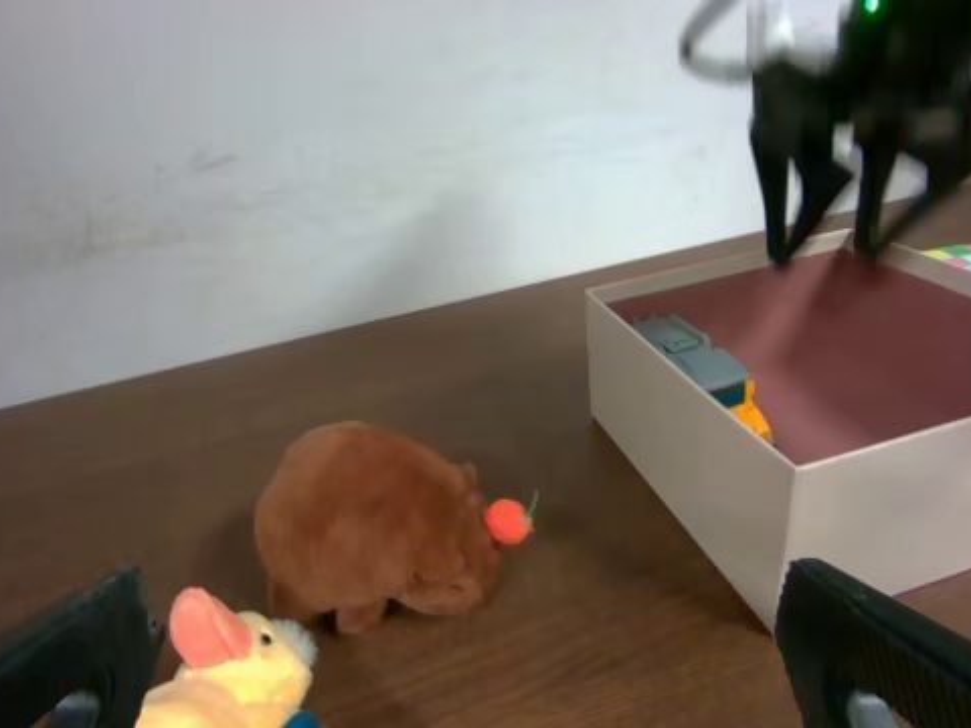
Q1. Sideways move to line up with the yellow plush at (x=239, y=684), please. Give it in inches.
A1. left 3.4 inches

Q2. Which side would I find the brown plush at (x=371, y=508) on relative to my fingers, left or right?
A2. left

Q3. How far must the jaws travel forward to reach the level of the brown plush at (x=371, y=508), in inches?
A3. 6.2 inches

Q4. How far do you have to raise or lower the gripper, in its own frame, to point straight at the yellow plush at (x=239, y=684), in inches?
A4. down 5.5 inches

